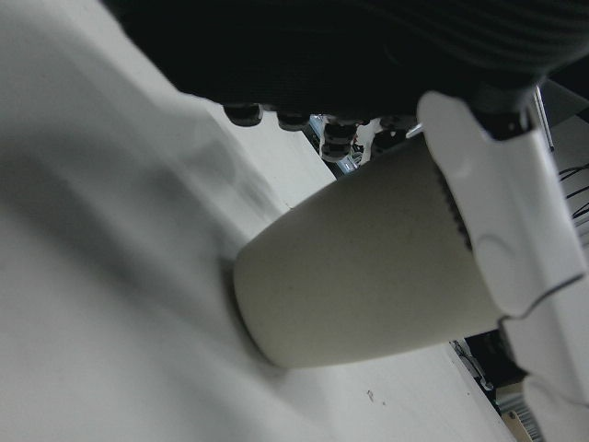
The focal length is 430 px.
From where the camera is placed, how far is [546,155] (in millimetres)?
73

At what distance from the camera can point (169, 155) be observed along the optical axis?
0.608 feet

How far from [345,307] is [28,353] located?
7.9 centimetres

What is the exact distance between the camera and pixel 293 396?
170 millimetres

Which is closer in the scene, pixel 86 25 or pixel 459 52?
pixel 459 52

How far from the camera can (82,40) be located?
170mm

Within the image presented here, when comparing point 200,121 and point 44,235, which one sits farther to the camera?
point 200,121

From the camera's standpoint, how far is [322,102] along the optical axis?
9.3 cm

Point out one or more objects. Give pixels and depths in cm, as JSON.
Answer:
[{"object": "cup", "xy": [369, 267], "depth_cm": 11.6}]

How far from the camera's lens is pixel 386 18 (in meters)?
0.07

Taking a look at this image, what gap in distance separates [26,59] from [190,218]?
0.08 metres

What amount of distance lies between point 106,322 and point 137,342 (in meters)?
0.01

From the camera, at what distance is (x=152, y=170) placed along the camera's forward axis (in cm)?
16.5

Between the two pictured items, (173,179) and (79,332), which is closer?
(79,332)

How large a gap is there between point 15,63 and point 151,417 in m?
0.11

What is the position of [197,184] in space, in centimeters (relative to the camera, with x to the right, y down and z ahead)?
(-4.5, -1.6, 19.5)

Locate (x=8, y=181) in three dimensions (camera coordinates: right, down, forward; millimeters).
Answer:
(-68, -9, 100)

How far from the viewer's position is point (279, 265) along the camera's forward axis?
0.14m
